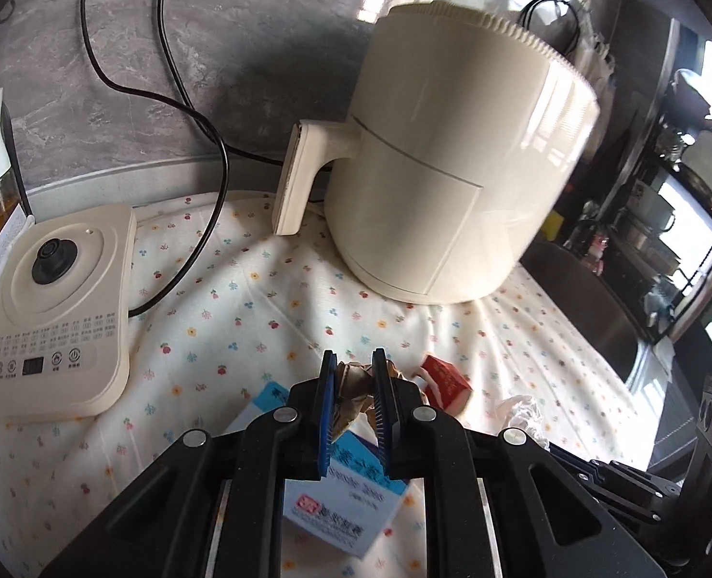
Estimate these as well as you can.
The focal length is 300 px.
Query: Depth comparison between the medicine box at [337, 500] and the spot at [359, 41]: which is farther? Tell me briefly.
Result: the spot at [359, 41]
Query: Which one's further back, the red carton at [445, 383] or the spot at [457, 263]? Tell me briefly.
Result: The spot at [457, 263] is the farther one.
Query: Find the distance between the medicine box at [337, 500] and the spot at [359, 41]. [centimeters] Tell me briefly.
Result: The distance is about 44.0 cm.
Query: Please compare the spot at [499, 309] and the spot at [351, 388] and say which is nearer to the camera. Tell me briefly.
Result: The spot at [351, 388] is closer to the camera.
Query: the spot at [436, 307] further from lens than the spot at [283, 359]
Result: Yes
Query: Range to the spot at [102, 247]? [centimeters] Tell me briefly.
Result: Depth: 19.2 cm.
